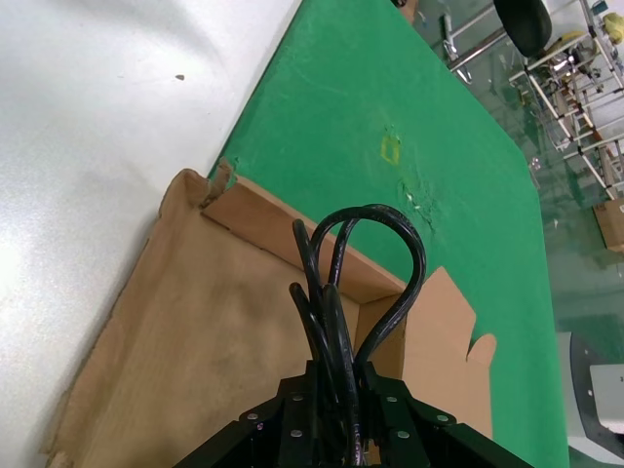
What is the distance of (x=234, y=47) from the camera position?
0.36 m

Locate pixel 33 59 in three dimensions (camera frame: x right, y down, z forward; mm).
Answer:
(-182, -115, 245)

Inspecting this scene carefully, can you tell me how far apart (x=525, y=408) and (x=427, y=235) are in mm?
264

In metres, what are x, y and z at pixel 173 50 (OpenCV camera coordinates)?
(-0.118, -0.155, 0.316)

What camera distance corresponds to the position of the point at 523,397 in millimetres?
498

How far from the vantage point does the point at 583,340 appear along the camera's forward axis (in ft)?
6.71

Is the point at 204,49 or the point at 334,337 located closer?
the point at 334,337

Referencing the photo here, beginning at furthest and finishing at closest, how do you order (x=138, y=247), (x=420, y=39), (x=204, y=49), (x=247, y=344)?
(x=420, y=39)
(x=204, y=49)
(x=247, y=344)
(x=138, y=247)

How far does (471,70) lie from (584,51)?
1.34 m

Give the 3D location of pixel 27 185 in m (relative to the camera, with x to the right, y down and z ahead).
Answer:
(-0.168, -0.030, 0.221)

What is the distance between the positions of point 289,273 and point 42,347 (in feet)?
0.55

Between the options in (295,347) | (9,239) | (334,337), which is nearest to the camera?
(334,337)

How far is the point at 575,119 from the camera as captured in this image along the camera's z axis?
4.04m

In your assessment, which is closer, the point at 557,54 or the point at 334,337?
the point at 334,337

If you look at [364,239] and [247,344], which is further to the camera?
[364,239]

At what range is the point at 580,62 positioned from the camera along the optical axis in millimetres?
3706

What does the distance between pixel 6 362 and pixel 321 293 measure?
0.17 meters

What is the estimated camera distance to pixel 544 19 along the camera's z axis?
173.4cm

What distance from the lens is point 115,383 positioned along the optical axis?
208mm

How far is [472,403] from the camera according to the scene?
1.364ft

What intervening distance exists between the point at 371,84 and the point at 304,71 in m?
0.12

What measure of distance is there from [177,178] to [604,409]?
2.40 metres

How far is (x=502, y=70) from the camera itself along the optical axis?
3795mm
